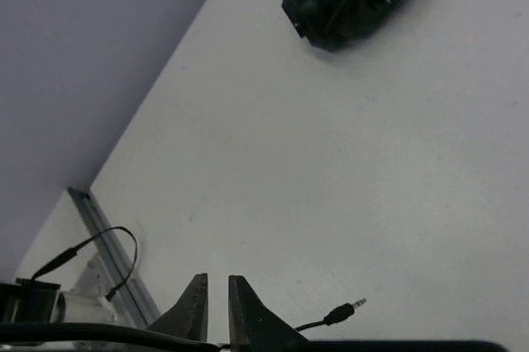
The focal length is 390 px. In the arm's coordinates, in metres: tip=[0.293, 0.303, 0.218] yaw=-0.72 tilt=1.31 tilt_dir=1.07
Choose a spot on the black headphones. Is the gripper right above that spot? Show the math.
Black headphones: pixel (341, 6)
Spot straight below the gripper: (400, 331)
Offset right in the image ≈ 0.020 m (measured in the arm's xy plane; from this camera angle, the point appears left of the landing spot)
Offset up in the image ≈ 0.289 m
Image right, in the arm's axes = (cos(yaw), sin(yaw)) = (cos(-0.72), sin(-0.72)) = (0.752, -0.659)
Image up, in the arm's axes = (-sin(yaw), cos(yaw)) = (0.659, 0.752)
Move = offset right * image right + offset up * image up = 0.020 * (0.752, -0.659) + 0.289 * (0.659, 0.752) = (0.205, 0.204) m
Target = tip + move = (0.293, 0.303) + (0.205, 0.204) = (0.498, 0.507) m
Distance to move = sqrt(0.205^2 + 0.204^2) = 0.289 m
Lined up (within 0.02 m)? 0.289 >= 0.02, so no
